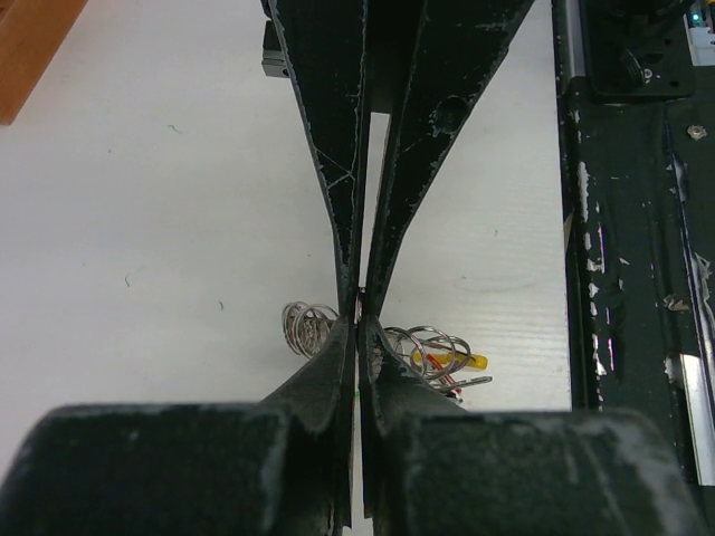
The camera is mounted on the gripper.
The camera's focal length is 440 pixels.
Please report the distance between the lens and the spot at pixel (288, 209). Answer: 0.322 metres
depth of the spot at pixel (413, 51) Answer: 0.095 metres
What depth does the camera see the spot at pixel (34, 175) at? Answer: 0.365 metres
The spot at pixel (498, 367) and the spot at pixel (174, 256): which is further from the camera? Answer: The spot at pixel (174, 256)
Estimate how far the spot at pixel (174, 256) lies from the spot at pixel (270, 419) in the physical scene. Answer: 0.315 metres
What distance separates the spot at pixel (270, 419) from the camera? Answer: 0.034 metres
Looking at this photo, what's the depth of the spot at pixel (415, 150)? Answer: 0.111 metres
